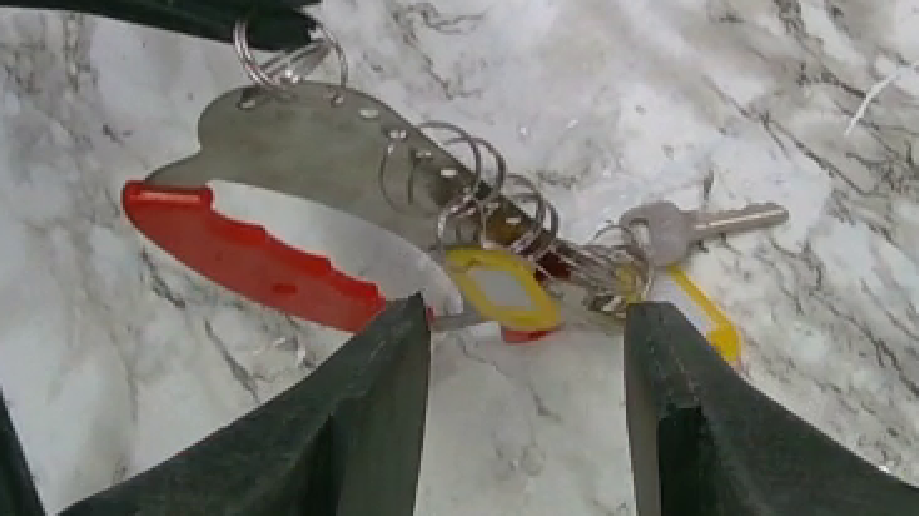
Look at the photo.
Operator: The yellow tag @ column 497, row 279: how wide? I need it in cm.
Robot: Best guess: 1.9 cm.
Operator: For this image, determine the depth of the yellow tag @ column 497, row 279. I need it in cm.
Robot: About 24.3 cm from the camera.
